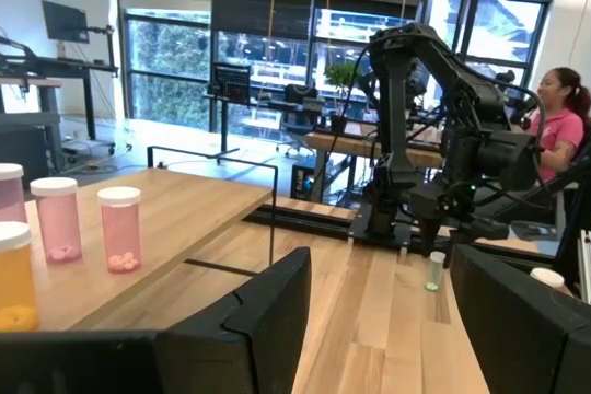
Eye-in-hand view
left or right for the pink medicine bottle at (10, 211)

left

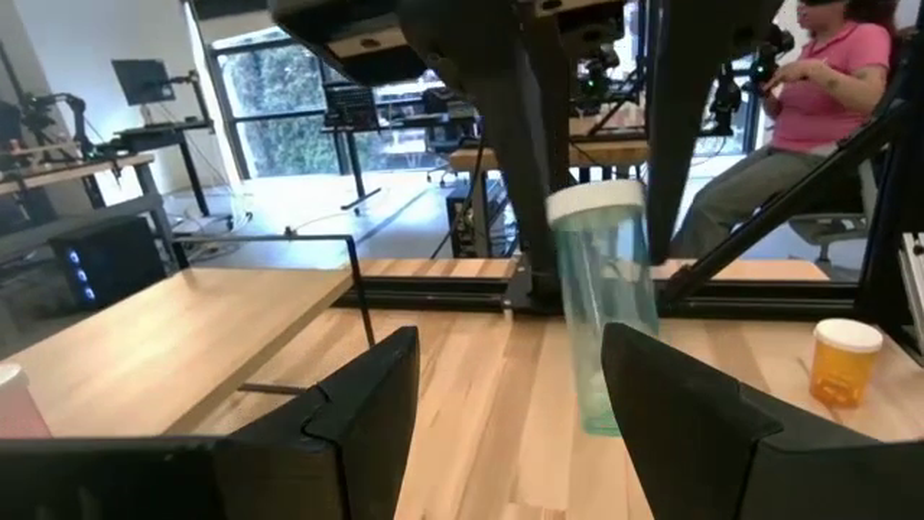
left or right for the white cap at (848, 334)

right

